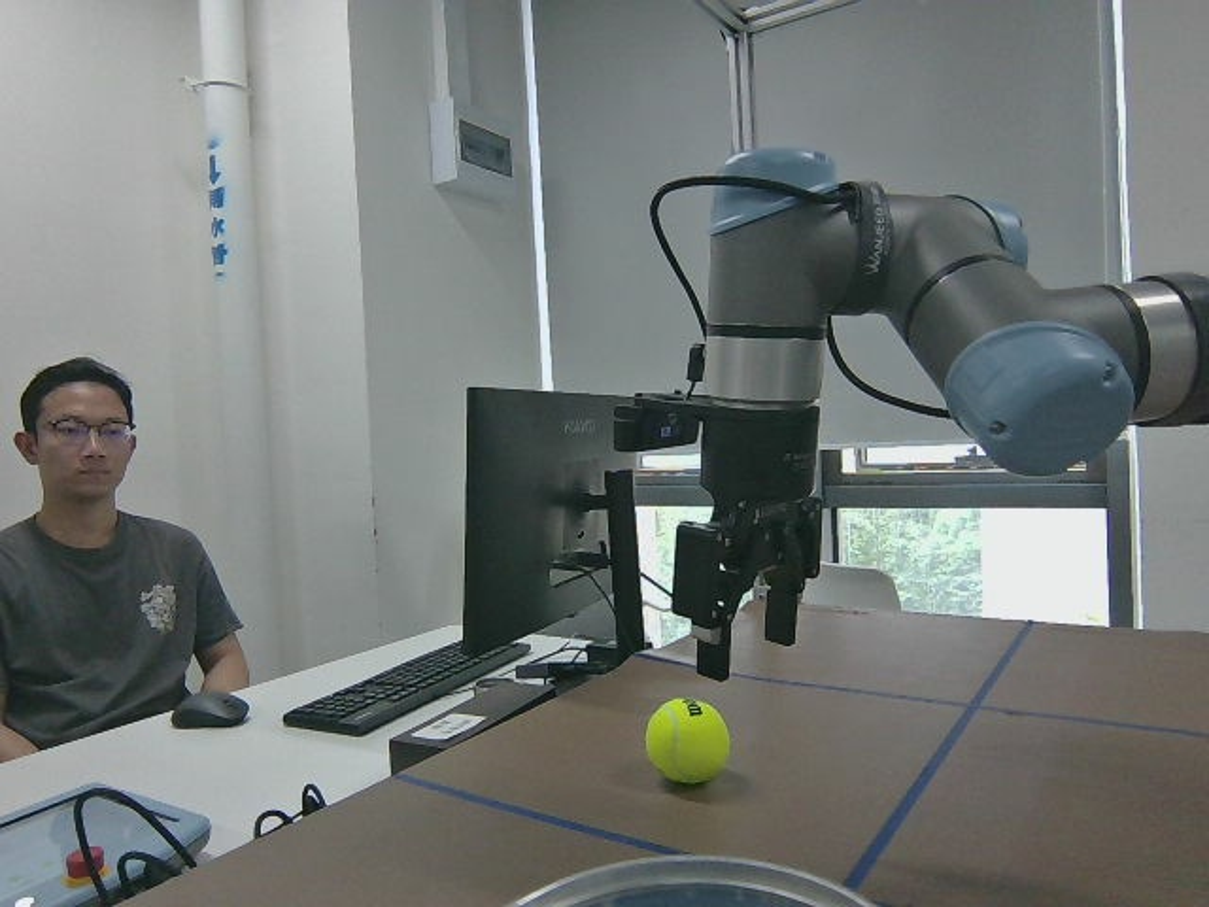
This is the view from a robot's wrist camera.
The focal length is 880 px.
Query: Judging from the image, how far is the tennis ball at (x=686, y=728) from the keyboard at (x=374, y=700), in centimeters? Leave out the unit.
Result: 69
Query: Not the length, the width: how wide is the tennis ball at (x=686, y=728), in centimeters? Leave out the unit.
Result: 7
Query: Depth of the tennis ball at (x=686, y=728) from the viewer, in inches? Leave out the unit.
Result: 28
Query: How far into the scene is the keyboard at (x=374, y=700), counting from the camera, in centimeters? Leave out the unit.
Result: 126
